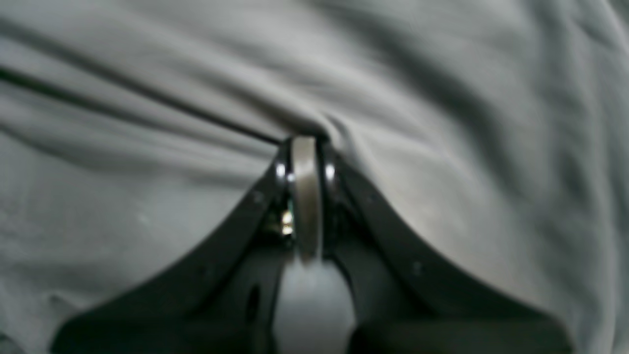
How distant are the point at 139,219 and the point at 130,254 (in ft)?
0.053

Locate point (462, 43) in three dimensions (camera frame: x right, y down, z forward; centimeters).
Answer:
(6.4, -5.8, 11.7)

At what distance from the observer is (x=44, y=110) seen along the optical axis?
0.117 m

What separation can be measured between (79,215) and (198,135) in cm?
6.2

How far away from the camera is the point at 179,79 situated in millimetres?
118

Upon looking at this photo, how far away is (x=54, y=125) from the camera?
11.8cm

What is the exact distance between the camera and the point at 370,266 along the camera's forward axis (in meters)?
0.071

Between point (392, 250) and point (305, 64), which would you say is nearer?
point (392, 250)

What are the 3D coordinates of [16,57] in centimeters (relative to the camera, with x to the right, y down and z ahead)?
(-12.4, -5.0, 10.9)

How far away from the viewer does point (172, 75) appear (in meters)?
0.117

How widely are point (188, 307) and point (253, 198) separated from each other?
3.8 cm

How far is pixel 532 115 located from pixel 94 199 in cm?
20.0

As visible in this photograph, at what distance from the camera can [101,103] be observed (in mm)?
119

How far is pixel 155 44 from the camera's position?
115 mm

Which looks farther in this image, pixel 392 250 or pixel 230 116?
pixel 230 116

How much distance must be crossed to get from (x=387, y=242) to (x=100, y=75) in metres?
0.135

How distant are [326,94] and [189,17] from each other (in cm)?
6.6

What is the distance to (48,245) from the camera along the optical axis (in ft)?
0.383

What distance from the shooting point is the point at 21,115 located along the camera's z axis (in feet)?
0.379

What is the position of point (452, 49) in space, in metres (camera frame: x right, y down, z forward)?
(0.060, -0.056, 0.117)

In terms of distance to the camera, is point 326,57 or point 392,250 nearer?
point 392,250
